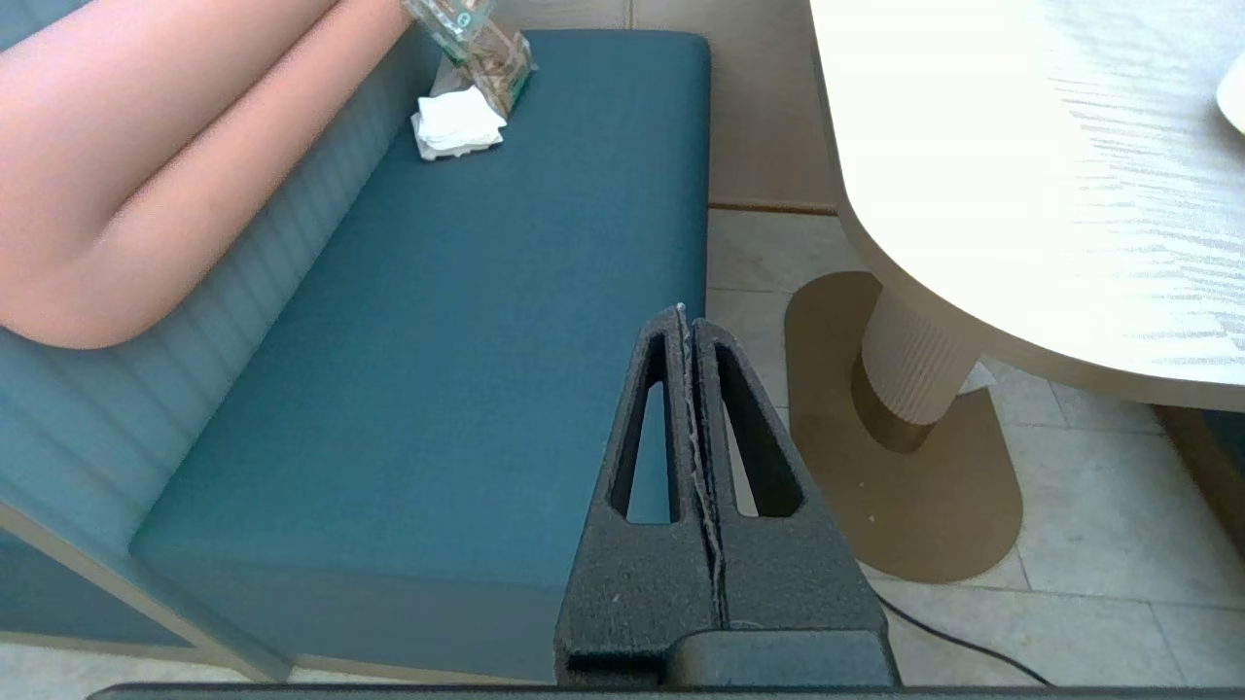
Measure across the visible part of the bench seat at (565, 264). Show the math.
Actual size ≈ 127.4 cm
Edge pixels: (307, 656), (707, 50)
Apparent size = √((707 − 307)² + (656 − 50)²) = 726 px
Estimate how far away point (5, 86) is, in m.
0.463
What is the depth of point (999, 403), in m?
1.270
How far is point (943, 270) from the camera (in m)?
0.377
